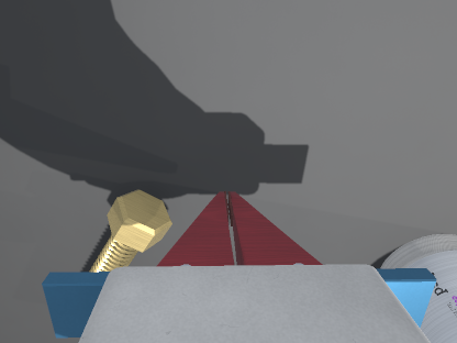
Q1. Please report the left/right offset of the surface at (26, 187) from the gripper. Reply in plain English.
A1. 12.4 centimeters to the left to line up with the surface at (26, 187).

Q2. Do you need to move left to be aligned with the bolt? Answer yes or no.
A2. yes

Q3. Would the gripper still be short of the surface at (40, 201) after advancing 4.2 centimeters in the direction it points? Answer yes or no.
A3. no

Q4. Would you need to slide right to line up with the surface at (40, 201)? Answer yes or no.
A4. no

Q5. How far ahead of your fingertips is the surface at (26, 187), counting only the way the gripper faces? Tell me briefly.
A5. About 2.3 centimeters along the axis.

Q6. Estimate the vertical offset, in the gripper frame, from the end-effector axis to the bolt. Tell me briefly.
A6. 1.4 centimeters down relative to the gripper axis.

